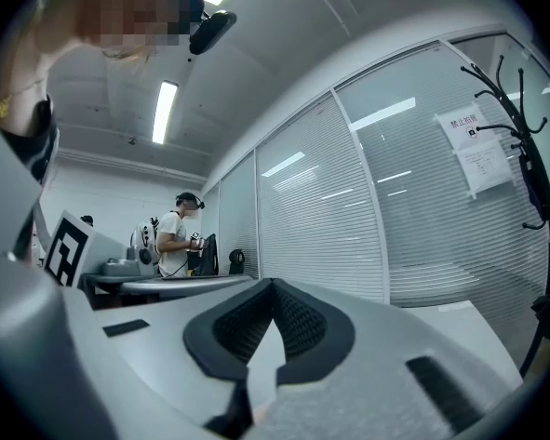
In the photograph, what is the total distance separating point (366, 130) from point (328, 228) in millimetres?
690

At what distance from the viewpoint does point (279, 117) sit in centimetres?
127.2

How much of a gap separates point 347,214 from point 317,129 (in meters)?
0.717

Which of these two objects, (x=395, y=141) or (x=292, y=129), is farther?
(x=292, y=129)

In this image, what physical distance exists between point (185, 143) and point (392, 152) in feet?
12.207

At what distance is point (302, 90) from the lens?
1.047 metres

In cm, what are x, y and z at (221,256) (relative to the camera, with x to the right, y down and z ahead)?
(-78.5, 54.7, 197.8)

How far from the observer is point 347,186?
80.2cm

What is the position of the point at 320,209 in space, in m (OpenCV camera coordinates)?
(0.315, -0.069, 0.934)

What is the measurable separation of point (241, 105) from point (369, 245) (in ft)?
9.004

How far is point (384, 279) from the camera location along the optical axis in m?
0.600

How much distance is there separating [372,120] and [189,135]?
10.859 ft

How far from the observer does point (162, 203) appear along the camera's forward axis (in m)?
2.488

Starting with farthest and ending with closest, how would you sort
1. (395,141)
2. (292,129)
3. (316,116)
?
(292,129), (316,116), (395,141)

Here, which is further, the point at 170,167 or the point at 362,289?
the point at 170,167

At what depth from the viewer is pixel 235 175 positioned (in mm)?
1887

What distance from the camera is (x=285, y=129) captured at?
1.236m

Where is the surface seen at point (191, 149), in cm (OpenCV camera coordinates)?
(-160.8, -133.4, 222.3)

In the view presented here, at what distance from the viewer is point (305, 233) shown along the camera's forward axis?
3.317ft

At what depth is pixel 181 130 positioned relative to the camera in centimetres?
226.7

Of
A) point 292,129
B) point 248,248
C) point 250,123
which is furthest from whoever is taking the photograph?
point 250,123

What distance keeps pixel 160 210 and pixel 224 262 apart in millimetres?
1955

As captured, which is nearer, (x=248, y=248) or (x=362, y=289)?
(x=362, y=289)
